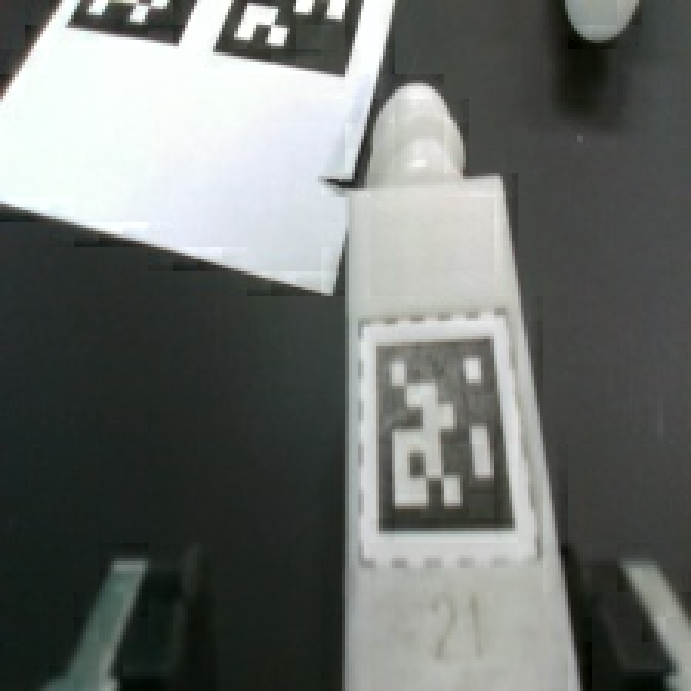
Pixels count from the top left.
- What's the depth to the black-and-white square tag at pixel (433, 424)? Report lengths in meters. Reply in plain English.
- Relative to the camera, the black-and-white square tag at pixel (433, 424) sits at a depth of 0.077 m.
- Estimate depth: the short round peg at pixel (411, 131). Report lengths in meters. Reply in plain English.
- Looking through the camera, the short round peg at pixel (411, 131) is about 0.109 m away.
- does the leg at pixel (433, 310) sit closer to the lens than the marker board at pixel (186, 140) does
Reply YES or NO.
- YES
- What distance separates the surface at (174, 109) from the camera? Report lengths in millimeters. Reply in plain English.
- Measured from the camera, the surface at (174, 109) is 162 mm away.
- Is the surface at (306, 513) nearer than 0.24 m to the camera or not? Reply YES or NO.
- YES
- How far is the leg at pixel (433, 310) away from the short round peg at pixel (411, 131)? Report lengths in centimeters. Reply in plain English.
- The real-world distance between the leg at pixel (433, 310) and the short round peg at pixel (411, 131) is approximately 3.3 cm.
